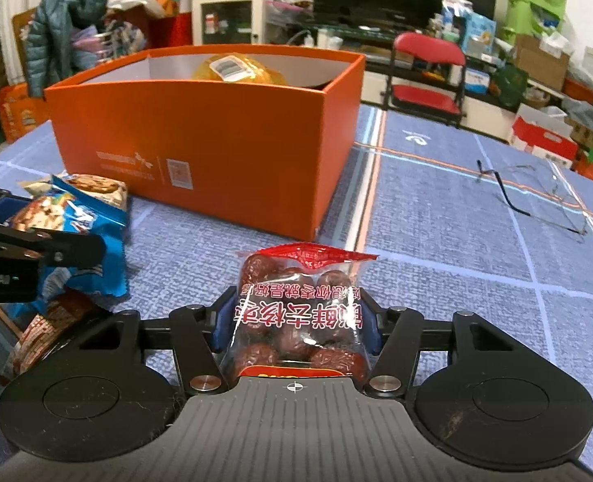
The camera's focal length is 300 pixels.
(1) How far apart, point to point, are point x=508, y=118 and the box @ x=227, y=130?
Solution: 1444 millimeters
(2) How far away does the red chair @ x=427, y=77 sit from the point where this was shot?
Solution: 1155 millimeters
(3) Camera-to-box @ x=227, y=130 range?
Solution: 164 millimeters
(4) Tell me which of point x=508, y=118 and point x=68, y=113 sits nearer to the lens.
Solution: point x=68, y=113
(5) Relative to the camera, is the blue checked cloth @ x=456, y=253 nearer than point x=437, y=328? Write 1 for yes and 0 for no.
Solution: 0
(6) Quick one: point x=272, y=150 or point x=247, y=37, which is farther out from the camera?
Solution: point x=247, y=37
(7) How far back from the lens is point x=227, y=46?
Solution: 279 millimeters
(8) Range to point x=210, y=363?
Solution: 67 millimeters
